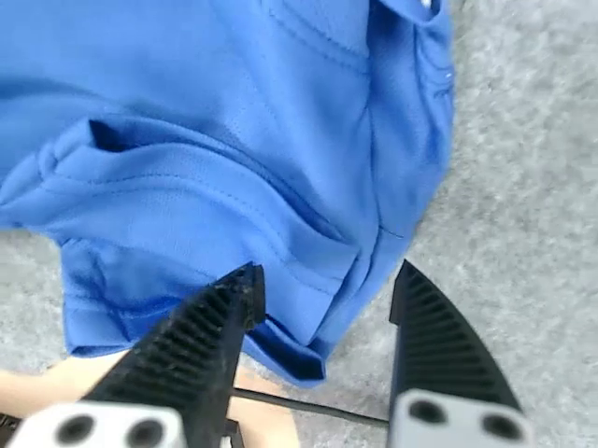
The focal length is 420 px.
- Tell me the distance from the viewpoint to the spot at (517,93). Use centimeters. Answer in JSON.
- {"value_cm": 13}
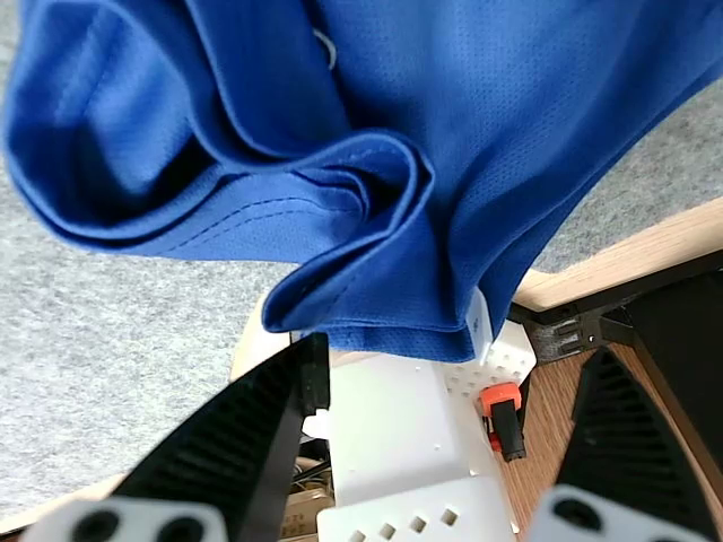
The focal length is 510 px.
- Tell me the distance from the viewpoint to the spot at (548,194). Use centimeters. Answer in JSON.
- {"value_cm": 16}
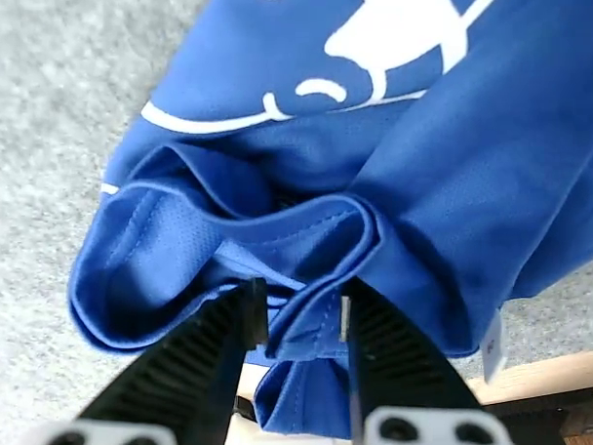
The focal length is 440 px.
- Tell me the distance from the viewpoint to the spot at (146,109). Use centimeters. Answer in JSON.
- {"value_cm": 13}
